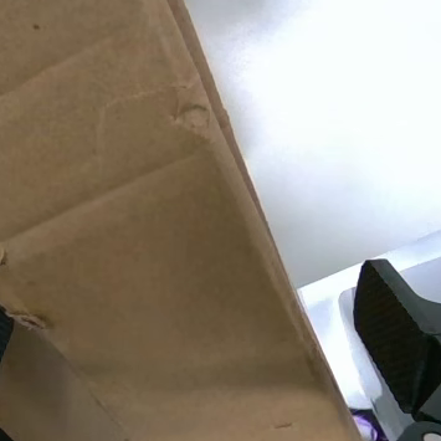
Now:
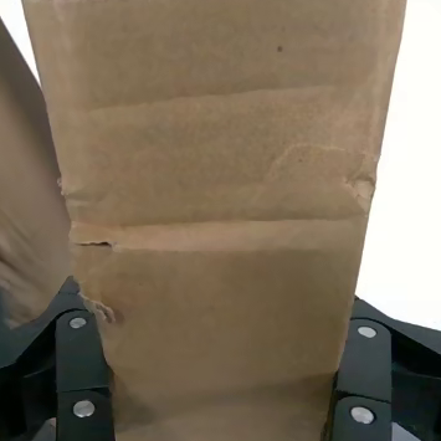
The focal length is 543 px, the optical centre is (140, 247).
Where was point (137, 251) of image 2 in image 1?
moved
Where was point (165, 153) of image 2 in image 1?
moved
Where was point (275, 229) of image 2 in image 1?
moved
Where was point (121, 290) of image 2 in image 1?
moved
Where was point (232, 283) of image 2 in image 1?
moved
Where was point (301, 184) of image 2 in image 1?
moved
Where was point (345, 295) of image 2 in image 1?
on the gripper
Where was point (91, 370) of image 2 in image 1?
on the gripper
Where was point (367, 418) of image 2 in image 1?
on the gripper
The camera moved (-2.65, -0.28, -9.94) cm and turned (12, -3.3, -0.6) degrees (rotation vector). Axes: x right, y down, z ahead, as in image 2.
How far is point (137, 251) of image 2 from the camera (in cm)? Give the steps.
Same point in image 1: it moved, so can't triangulate
Depth by eye ≈ 9.9 cm
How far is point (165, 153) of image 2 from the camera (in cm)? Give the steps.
Same point in image 1: it moved, so can't triangulate
Depth by eye ≈ 8.9 cm
